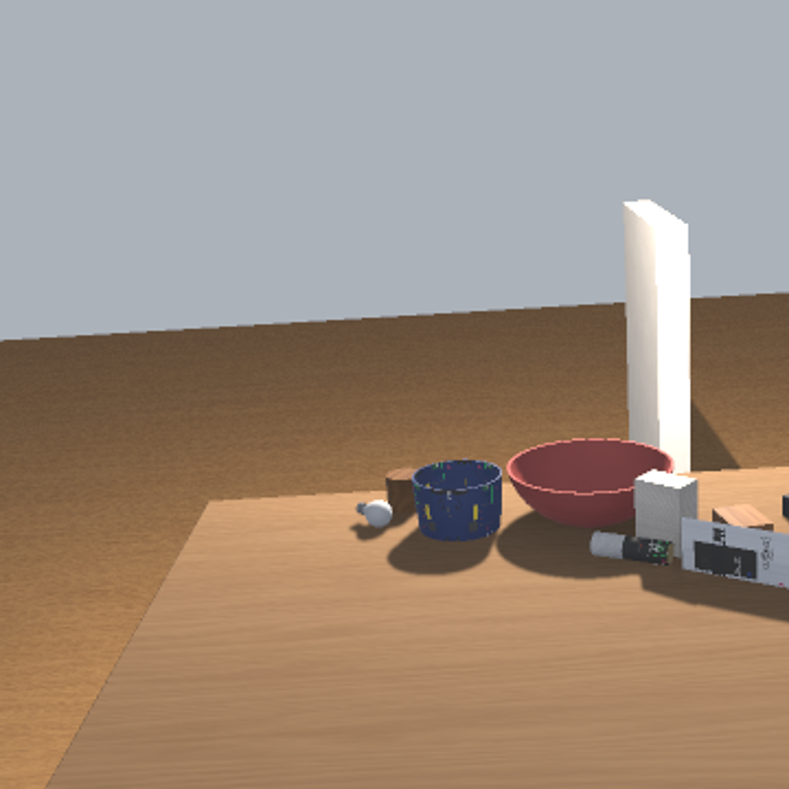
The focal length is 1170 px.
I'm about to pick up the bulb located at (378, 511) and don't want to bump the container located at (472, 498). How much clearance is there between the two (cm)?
Approximately 2.6 cm
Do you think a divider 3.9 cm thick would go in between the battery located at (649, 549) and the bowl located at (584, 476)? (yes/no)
No
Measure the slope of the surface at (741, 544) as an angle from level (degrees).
Approximately 90 deg
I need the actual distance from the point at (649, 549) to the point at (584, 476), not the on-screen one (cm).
Approximately 19.2 cm
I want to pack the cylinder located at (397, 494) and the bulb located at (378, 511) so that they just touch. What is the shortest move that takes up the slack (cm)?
Approximately 2.3 cm
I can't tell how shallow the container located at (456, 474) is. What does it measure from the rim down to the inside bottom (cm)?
Approximately 5.0 cm
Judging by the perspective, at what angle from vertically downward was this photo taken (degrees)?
Approximately 75 deg
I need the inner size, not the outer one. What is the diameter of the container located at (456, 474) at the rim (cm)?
Approximately 8.3 cm
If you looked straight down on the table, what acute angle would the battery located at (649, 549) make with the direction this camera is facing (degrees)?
Approximately 58 deg
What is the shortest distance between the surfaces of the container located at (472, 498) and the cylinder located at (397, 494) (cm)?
Approximately 2.1 cm
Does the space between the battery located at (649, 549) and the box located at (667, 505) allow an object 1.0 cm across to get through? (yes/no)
No
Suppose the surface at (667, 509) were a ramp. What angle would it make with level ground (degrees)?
Approximately 90 deg
